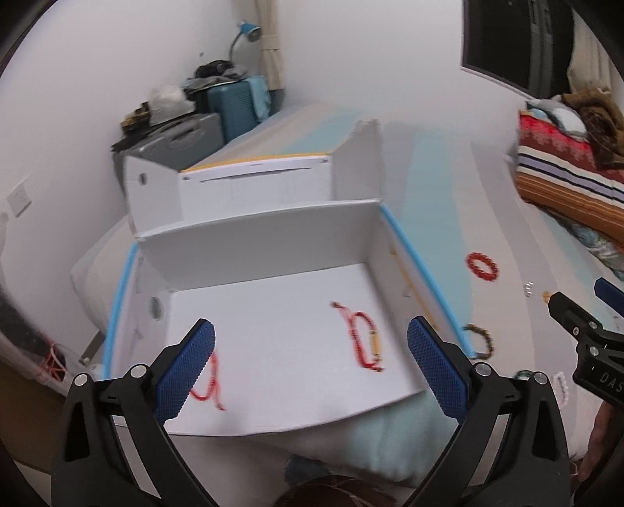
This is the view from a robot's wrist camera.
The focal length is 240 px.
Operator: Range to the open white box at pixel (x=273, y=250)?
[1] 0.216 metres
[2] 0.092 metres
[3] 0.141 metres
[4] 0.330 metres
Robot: [4]
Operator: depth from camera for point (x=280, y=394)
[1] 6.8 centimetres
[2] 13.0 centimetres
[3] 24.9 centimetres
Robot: [3]
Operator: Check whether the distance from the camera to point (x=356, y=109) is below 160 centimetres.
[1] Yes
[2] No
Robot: [1]
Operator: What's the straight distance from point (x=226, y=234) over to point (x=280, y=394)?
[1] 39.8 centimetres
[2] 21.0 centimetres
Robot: [2]
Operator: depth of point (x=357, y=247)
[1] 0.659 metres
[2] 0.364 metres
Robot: [2]
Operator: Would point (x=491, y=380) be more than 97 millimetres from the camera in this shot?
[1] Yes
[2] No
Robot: [2]
